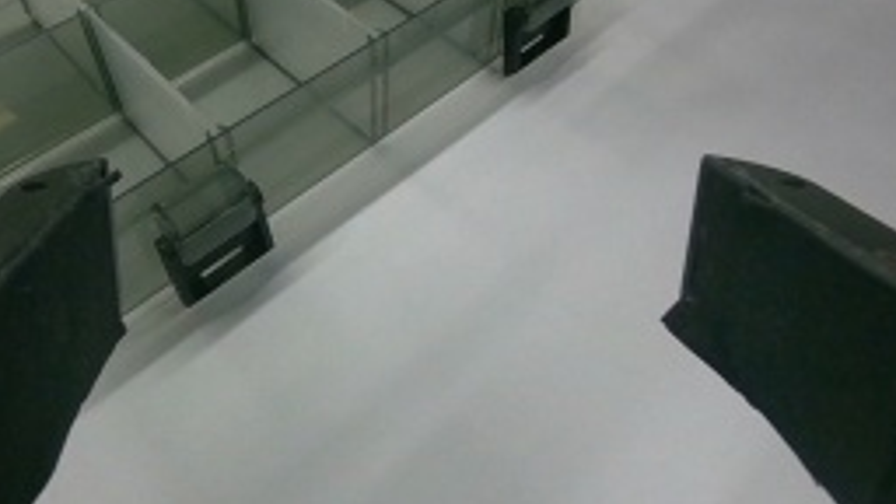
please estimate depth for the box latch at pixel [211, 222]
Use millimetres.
173 millimetres.
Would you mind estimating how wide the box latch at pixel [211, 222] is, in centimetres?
2.6 centimetres.
